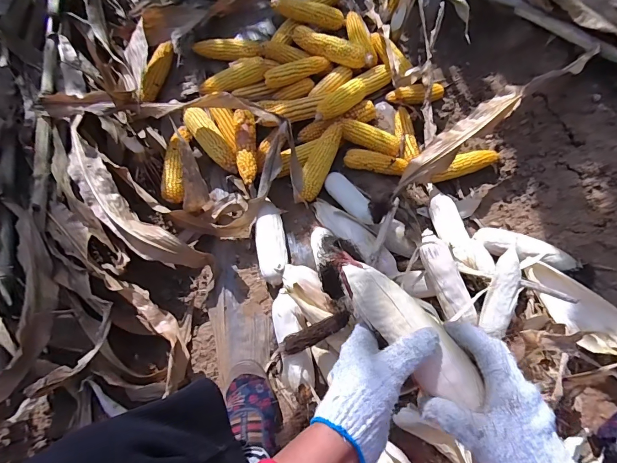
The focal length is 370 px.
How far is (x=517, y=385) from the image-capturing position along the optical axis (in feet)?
1.01

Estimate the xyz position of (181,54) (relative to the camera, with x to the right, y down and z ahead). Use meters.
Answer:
(-0.340, -0.476, 0.991)

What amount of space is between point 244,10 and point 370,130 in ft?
1.74

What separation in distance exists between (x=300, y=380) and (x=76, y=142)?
660 millimetres

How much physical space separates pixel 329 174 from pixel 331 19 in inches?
18.17

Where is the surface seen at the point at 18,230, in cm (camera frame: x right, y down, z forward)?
(-55.0, -0.2, 70.8)

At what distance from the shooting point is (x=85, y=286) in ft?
2.27

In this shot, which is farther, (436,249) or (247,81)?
(247,81)

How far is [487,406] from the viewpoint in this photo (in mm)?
318

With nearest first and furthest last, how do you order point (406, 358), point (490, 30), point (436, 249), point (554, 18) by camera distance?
point (406, 358) < point (436, 249) < point (554, 18) < point (490, 30)

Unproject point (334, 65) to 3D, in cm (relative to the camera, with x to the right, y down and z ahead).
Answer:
(6.8, -42.5, 93.1)

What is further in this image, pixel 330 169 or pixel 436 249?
pixel 330 169

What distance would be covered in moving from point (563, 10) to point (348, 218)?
2.132ft

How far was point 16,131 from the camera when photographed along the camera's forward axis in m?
0.79

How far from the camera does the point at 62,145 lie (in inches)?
31.07

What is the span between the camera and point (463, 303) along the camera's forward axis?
25.52 inches

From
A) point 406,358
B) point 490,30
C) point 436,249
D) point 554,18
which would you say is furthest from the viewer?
point 490,30

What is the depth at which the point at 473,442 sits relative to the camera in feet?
1.00

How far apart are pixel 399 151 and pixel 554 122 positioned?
1.225 feet

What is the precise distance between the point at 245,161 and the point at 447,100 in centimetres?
54.7

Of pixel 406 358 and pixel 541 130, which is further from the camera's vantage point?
pixel 541 130

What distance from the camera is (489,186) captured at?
0.85 meters

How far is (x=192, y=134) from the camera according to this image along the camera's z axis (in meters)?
0.88
